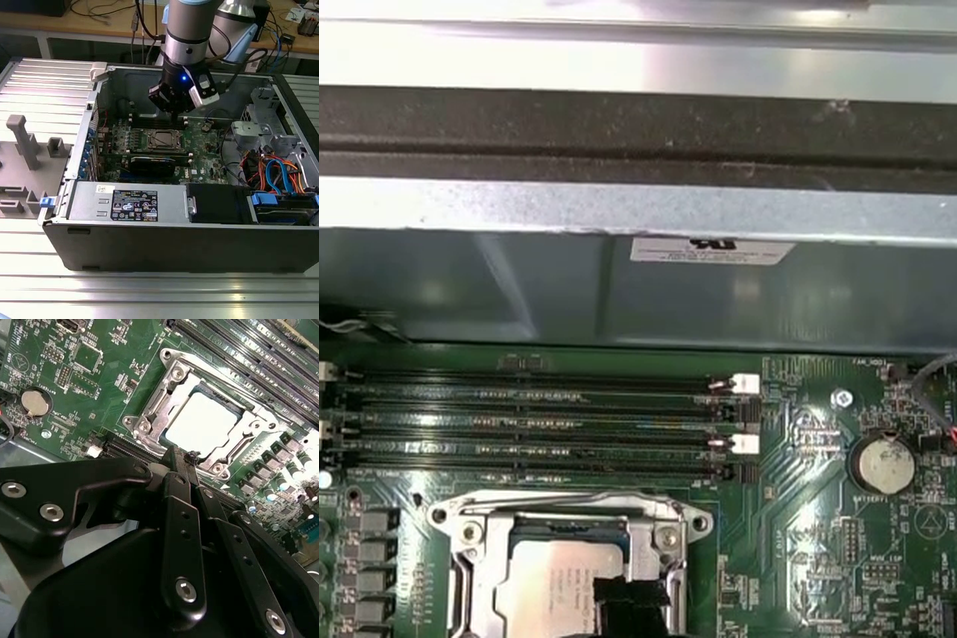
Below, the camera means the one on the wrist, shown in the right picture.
What's the distance to the round coin battery at (881, 461) from the camera position?
21.4 cm
What depth would a depth sensor at the camera report for the cpu at (555, 584)?
20.7 cm
Can the hand, opened 1 cm, get around the round coin battery at (881, 461)? Return a boolean.
false
What is the distance between the round coin battery at (881, 461) and the cpu at (555, 584), measured point to point?
12.4 cm
